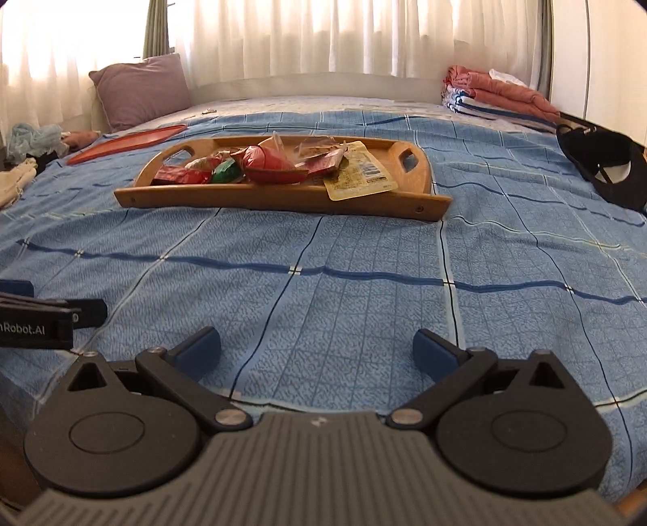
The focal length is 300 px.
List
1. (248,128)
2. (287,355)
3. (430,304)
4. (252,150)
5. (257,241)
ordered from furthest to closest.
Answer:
1. (248,128)
2. (252,150)
3. (257,241)
4. (430,304)
5. (287,355)

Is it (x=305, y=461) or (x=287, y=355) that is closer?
(x=305, y=461)

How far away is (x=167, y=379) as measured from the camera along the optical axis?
0.219 feet

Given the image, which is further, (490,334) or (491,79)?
(491,79)

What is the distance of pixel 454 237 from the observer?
9.72 inches

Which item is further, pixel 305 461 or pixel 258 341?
pixel 258 341

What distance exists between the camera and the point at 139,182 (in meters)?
0.32

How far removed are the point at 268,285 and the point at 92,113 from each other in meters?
1.56

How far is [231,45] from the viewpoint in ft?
4.61

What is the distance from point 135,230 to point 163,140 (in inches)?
20.51

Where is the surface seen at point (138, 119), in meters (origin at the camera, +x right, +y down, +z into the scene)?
(-0.917, -0.701, 1.210)

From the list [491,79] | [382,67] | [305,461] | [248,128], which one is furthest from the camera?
[382,67]

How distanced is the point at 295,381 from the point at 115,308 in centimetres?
13.6

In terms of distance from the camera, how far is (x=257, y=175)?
0.27 m

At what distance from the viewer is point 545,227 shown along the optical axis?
268 mm

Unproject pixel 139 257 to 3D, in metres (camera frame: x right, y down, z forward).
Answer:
(-0.151, -0.001, 0.220)

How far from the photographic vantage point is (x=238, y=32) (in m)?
1.36

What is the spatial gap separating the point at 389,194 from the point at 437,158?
0.843 feet

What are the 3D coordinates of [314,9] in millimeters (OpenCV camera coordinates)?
(-29, -1354, 1238)

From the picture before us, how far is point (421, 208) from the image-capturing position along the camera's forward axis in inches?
10.76

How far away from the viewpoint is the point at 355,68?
141.2 centimetres

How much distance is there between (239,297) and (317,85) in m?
1.65

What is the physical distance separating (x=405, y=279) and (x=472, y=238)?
3.76 inches
